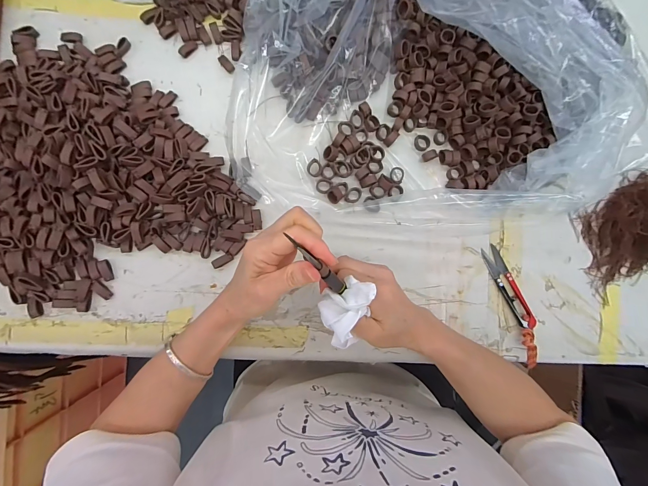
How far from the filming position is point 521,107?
37.8cm

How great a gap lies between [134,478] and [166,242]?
0.701ft

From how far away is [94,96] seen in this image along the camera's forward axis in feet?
1.15

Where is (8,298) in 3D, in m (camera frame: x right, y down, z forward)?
(-0.336, 0.059, 0.339)

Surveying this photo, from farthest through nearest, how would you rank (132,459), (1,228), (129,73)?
(129,73)
(1,228)
(132,459)

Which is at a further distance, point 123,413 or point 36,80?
point 36,80

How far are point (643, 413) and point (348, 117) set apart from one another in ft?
4.10

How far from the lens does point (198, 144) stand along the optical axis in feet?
1.22

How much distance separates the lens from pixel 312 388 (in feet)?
1.24

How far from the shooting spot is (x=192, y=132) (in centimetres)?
37.3

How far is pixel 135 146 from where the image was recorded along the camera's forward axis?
34.8cm

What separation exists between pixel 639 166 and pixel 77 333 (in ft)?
2.23

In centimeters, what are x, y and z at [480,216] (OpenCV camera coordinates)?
(19.0, -3.2, 38.7)

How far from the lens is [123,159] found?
342 mm

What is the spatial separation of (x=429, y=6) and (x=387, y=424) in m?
0.40

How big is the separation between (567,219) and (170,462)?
19.65 inches

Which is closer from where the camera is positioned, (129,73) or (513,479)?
(513,479)

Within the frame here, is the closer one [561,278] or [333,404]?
[333,404]

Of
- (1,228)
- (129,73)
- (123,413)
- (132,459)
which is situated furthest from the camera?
(129,73)

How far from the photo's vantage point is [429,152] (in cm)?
38.4

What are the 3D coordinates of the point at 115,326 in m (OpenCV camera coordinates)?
(-0.228, 0.091, 0.349)

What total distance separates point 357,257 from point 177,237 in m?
0.21

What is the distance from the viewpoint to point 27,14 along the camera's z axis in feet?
1.22
